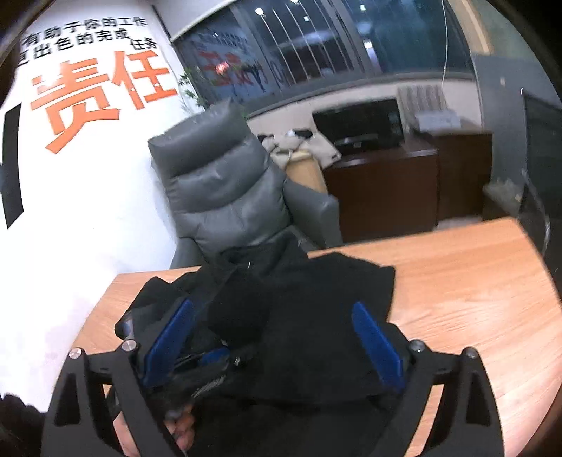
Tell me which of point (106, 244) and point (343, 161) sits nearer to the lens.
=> point (106, 244)
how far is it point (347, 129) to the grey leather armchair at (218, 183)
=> 79.3 cm
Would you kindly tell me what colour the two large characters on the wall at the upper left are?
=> Orange
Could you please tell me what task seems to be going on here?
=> Folding or arranging black clothing
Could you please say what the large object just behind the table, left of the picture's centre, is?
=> A grey padded armchair
